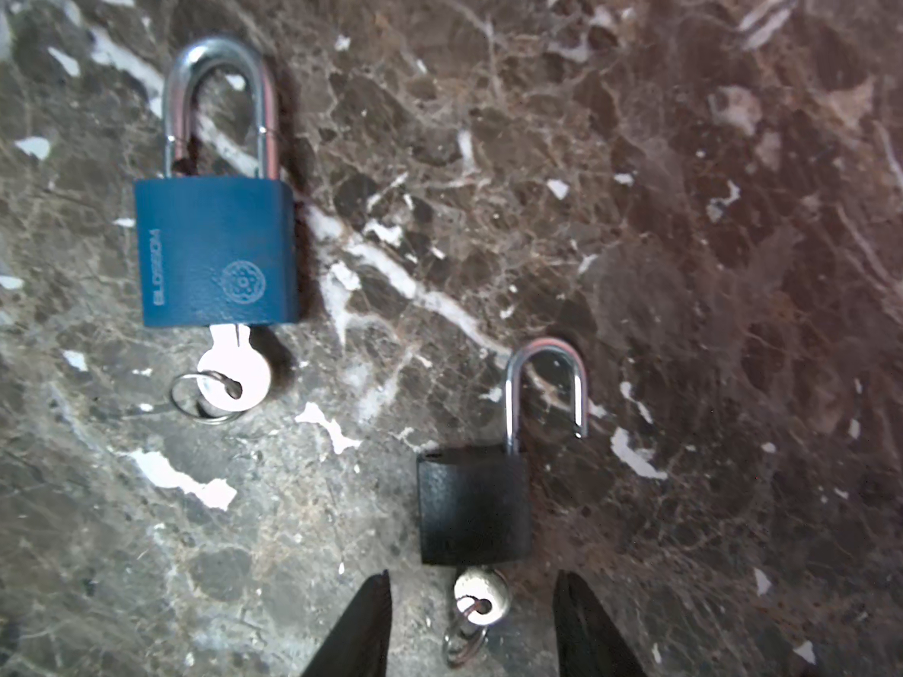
If I flick the key at pixel 232,357 sideways toward whichever left-or-right border of the image is closest, does it go left or right?
a. right
b. left
b
If this photo were flipped upside down, would the key at pixel 232,357 appear above the shackle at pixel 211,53?
a. yes
b. no
a
Would lifting the shackle straight up in the picture leave it on the left side of the image?
a. yes
b. no
a
Which way should a virtual pan shift the view, left or right, so that the dark padlock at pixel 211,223 drifts toward the centre?
a. left
b. right
a
